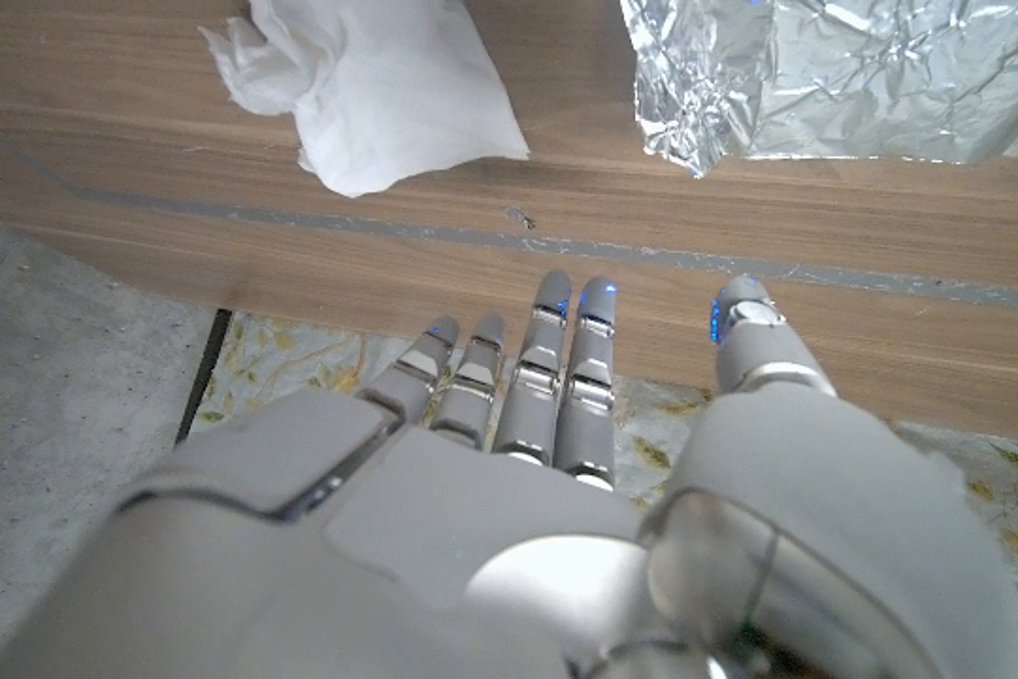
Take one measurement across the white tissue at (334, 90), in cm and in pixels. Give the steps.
True size ≈ 10.3 cm
Endpoints: (247, 110), (488, 57)
Apparent size = √((488 - 247)² + (110 - 57)²) = 247 px
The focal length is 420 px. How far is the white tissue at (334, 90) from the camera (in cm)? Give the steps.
Distance = focal length × true size / apparent size = 420 × 10.3 / 247 = 17.5 cm
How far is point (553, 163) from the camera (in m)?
0.231
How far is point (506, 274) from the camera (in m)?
0.356
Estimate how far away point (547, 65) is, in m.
0.180
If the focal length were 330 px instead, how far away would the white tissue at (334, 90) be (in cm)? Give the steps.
Distance = focal length × true size / apparent size = 330 × 10.3 / 247 = 13.8 cm
